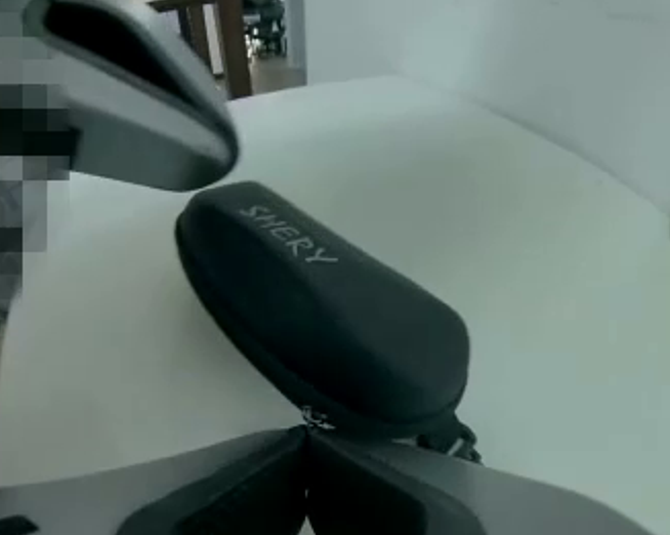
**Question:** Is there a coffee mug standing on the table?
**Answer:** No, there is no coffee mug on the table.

**Question:** Tell me the distance from the camera to the surface at (x=587, y=138).
**Answer:** 317 mm.

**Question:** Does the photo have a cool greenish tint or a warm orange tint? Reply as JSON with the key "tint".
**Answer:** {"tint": "cool greenish"}

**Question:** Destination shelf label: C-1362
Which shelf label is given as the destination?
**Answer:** The destination shelf label is C-1362.

**Question:** I'd like the distance from the camera to the surface at (x=273, y=46).
**Answer:** 4197 mm.

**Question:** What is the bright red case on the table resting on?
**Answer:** The case is black rather than red, and it rests on a white surface.

**Question:** If I'm looking through this camera, how far away is the case at (x=326, y=306)?
**Answer:** 121 mm.

